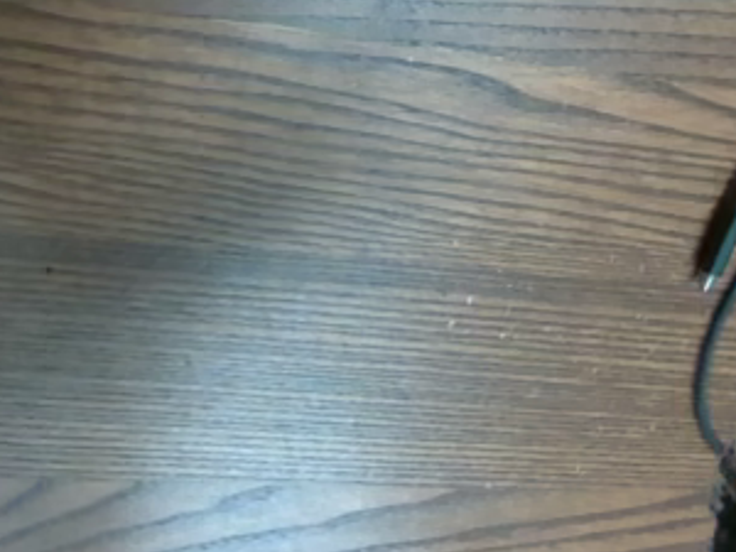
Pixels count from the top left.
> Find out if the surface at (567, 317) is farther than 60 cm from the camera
no
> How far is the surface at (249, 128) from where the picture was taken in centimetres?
I'd estimate 24.9 cm.
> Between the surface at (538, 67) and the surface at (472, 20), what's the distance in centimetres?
Close to 2.8 cm.
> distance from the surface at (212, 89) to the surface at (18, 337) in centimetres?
About 10.4 cm apart.
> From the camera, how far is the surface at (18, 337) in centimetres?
Looks like 26.2 cm.
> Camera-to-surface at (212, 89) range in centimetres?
Around 24.2 cm.
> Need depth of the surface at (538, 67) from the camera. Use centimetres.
Approximately 25.6 cm.
